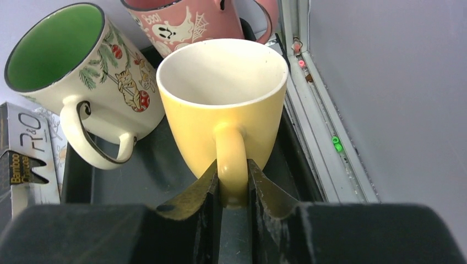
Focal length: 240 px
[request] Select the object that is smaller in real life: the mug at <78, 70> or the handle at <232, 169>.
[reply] The handle
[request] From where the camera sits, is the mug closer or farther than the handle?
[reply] Farther
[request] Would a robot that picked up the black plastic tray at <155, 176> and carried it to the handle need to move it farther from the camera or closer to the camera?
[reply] Closer
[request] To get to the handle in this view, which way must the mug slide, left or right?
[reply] Right
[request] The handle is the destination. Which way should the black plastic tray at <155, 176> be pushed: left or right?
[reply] Right
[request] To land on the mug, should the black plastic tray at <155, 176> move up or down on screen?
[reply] Up
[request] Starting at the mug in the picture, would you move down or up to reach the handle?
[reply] Down
